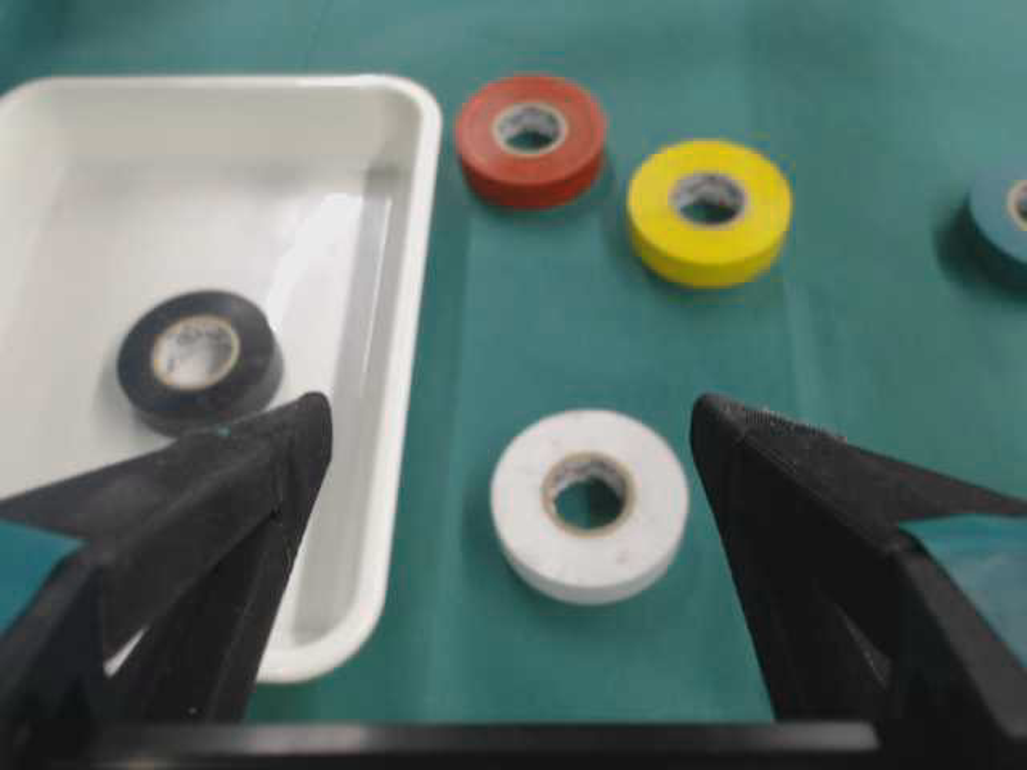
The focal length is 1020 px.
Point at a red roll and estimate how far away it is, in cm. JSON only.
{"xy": [530, 129], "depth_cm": 51.6}
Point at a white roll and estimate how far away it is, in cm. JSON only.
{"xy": [580, 565], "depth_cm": 38.1}
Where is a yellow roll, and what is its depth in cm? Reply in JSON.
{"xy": [708, 201], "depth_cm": 49.4}
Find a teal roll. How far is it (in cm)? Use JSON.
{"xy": [1000, 191], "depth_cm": 46.9}
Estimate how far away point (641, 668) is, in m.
0.379
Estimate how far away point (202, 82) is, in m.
0.489
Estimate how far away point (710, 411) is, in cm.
15.5
